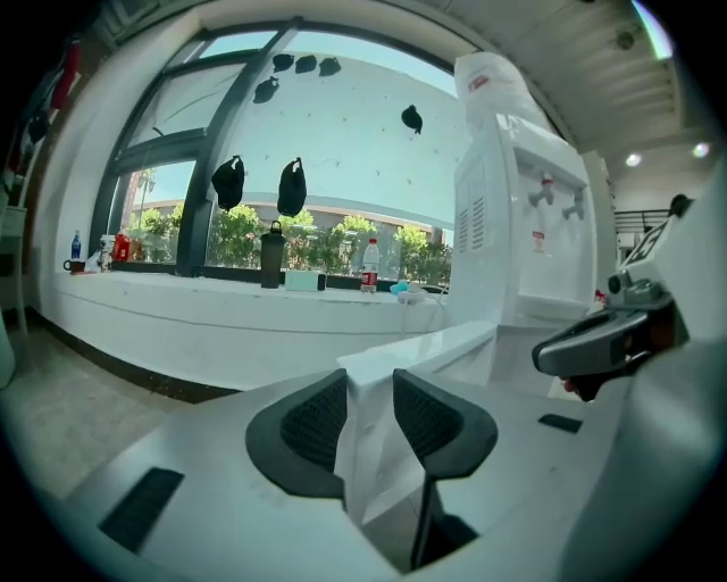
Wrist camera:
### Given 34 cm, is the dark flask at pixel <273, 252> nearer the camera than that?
No.

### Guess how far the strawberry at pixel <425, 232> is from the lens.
Not found.

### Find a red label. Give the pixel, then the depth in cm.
<369, 275>, 66.5 cm

